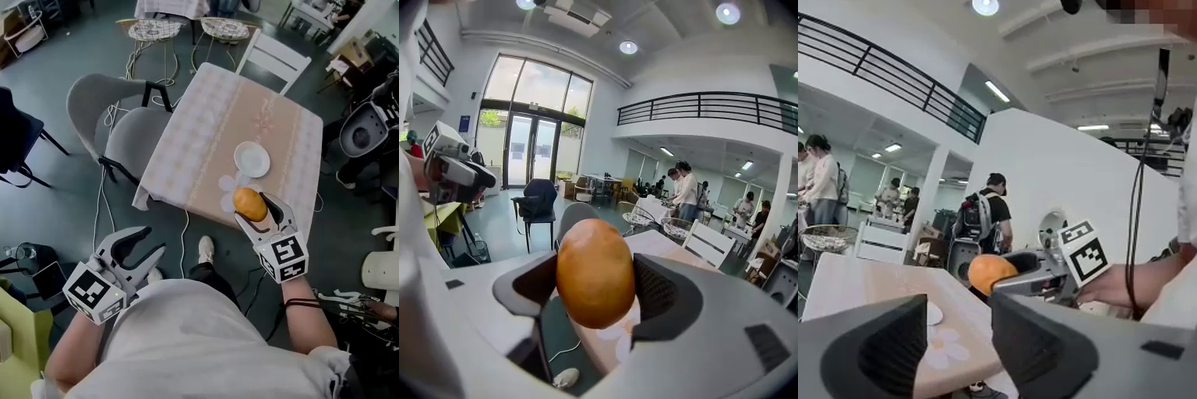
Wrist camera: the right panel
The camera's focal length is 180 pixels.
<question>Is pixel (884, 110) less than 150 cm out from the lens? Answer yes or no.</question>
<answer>no</answer>
